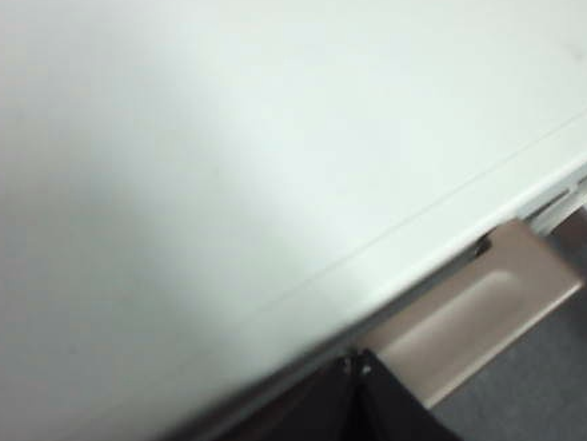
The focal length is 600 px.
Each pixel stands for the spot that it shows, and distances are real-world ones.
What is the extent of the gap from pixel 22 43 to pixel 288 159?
0.232 ft

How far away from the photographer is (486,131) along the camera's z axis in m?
0.161

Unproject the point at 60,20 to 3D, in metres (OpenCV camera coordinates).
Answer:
(-0.058, -0.050, 0.163)

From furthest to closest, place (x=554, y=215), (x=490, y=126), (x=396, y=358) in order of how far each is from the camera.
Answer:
(x=554, y=215) → (x=490, y=126) → (x=396, y=358)

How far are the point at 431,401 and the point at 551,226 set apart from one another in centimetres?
19.9

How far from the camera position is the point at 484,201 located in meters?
0.152

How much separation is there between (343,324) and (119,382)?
48mm

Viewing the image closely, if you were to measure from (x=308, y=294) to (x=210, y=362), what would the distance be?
26 millimetres

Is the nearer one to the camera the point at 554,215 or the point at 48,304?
the point at 48,304

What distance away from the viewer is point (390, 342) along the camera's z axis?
0.144 meters

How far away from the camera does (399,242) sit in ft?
0.472

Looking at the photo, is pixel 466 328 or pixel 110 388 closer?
pixel 110 388

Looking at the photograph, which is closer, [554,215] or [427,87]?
[427,87]

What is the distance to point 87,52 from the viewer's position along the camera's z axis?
0.159 metres

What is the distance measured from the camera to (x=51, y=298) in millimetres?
130

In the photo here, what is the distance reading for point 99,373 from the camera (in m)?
0.124

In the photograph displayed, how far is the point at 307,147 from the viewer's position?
0.153m

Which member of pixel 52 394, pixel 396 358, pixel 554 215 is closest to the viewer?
pixel 52 394

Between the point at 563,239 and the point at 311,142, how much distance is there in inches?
8.25

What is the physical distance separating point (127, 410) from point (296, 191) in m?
0.061

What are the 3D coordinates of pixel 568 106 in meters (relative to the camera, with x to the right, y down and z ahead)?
(0.079, -0.033, 0.168)

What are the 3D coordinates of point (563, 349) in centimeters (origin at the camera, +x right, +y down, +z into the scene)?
(16.5, 7.9, 35.4)

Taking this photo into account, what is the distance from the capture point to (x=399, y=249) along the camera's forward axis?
0.470 feet
